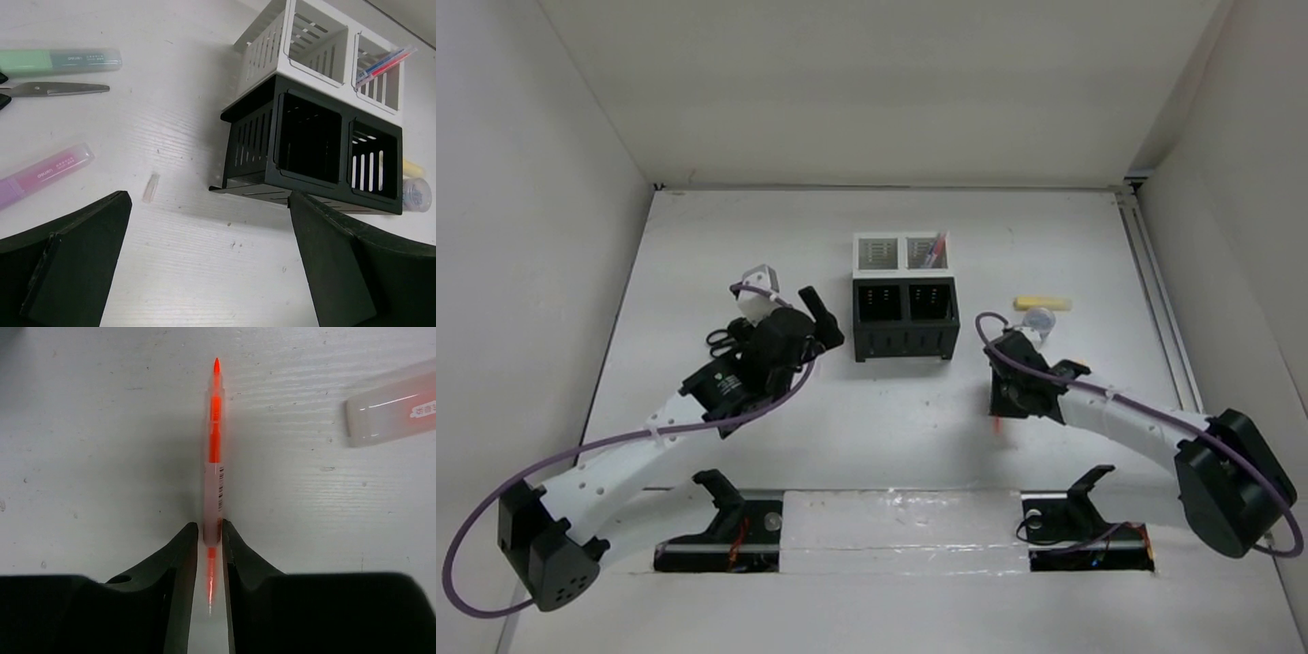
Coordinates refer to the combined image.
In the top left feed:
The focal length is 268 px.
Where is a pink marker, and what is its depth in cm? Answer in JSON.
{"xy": [44, 177], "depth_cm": 26.1}
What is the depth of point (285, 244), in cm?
38.4
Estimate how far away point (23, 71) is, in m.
0.27
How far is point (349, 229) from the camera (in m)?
0.09
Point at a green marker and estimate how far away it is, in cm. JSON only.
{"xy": [61, 61], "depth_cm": 28.1}
